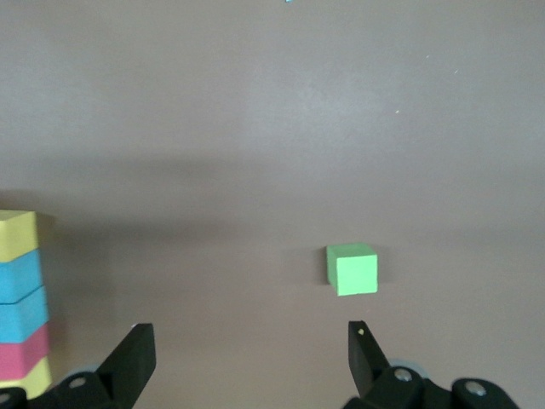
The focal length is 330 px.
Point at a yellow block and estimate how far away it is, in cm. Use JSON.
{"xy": [18, 223], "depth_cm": 45.9}
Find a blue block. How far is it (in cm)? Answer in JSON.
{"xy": [20, 273], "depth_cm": 46.7}
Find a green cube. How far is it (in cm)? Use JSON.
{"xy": [352, 263], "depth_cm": 47.3}
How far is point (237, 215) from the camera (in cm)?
50.8
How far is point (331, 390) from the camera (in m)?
0.58
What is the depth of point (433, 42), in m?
0.47
